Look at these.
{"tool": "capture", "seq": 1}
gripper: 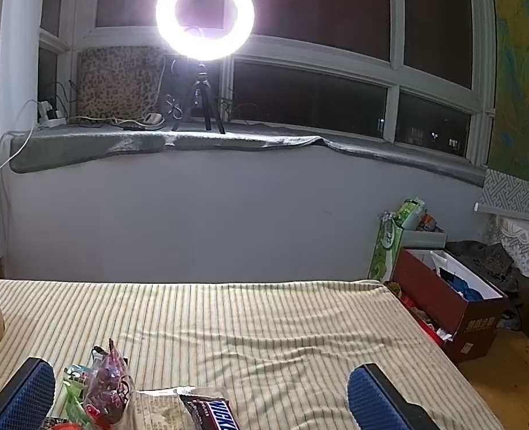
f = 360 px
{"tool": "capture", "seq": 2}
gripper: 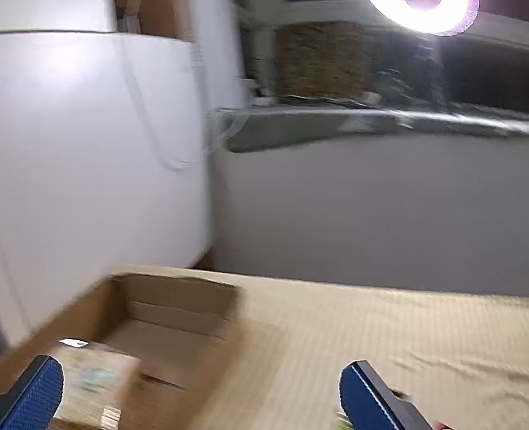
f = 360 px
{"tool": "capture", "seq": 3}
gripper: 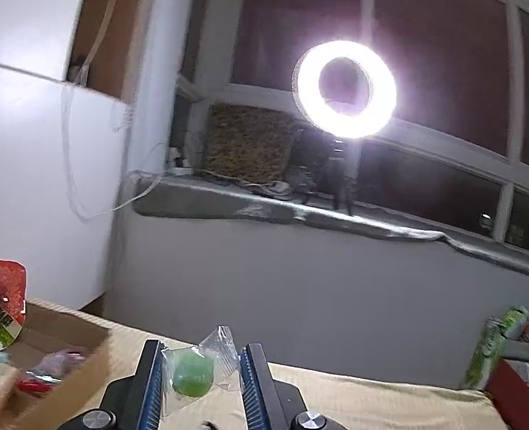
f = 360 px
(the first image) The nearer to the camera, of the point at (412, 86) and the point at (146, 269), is the point at (146, 269).
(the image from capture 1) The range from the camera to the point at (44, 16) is 106 cm.
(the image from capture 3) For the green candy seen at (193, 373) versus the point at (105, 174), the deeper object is the point at (105, 174).
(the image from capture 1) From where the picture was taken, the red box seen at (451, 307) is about 72 cm away.
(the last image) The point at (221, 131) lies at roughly 152 cm from the camera.
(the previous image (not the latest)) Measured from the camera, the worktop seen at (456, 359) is 29 cm away.
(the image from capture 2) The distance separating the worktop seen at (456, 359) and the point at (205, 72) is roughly 79 cm.
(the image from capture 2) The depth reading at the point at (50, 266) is 40 cm.
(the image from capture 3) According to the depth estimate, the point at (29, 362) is 32 cm from the camera.
